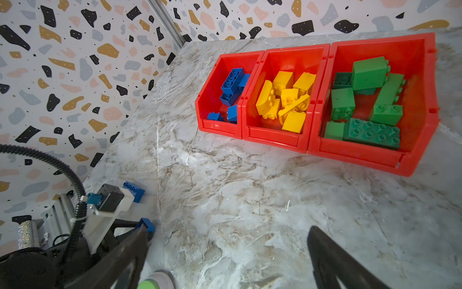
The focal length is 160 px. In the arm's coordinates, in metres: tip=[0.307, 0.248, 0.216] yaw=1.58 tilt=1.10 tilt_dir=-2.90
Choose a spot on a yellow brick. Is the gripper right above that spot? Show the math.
Yellow brick: pixel (294, 121)
Going straight down, the gripper lands at: (280, 247)
Error right in the image ~ 0.065 m
Error up in the image ~ 0.178 m
Image right, in the arm's axes = (cos(yaw), sin(yaw)) = (cos(1.58), sin(1.58)) = (-0.009, 1.000)
Image up, in the arm's axes = (-sin(yaw), cos(yaw)) = (-1.000, -0.009)
Move = error right * image right + error up * image up = 0.065 * (-0.009, 1.000) + 0.178 * (-1.000, -0.009) = (-0.179, 0.063) m
New position = tip + move = (0.307, 0.248) + (-0.179, 0.063) = (0.128, 0.311) m
Length of the move = sqrt((-0.179)**2 + 0.063**2) = 0.190 m
Lined up (within 0.02 m)? 0.190 >= 0.02, so no
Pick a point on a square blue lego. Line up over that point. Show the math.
Square blue lego: pixel (230, 86)
Going straight down, the gripper lands at: (280, 247)
Error right in the image ~ -0.052 m
Error up in the image ~ 0.309 m
Image right, in the arm's axes = (cos(yaw), sin(yaw)) = (cos(1.58), sin(1.58)) = (-0.009, 1.000)
Image up, in the arm's axes = (-sin(yaw), cos(yaw)) = (-1.000, -0.009)
Move = error right * image right + error up * image up = -0.052 * (-0.009, 1.000) + 0.309 * (-1.000, -0.009) = (-0.309, -0.055) m
New position = tip + move = (0.307, 0.248) + (-0.309, -0.055) = (-0.002, 0.193) m
Length of the move = sqrt((-0.309)**2 + (-0.055)**2) = 0.314 m
Lined up before moving (within 0.02 m)? 0.314 >= 0.02, so no
